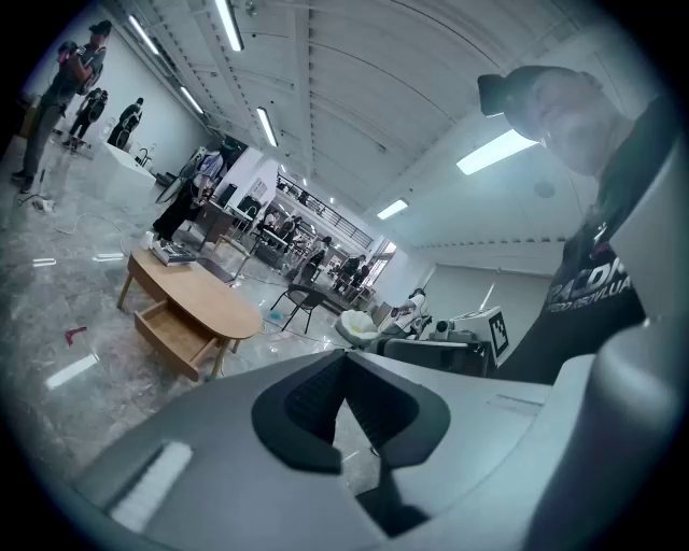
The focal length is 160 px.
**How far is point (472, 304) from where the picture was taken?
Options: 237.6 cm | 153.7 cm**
237.6 cm

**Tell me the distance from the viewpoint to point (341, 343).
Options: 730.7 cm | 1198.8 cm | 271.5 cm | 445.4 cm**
271.5 cm

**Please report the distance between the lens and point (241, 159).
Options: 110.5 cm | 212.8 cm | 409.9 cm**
409.9 cm

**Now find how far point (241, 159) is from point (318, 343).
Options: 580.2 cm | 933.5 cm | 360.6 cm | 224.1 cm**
580.2 cm

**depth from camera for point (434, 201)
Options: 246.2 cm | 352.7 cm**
246.2 cm

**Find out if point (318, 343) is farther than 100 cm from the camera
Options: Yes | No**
Yes

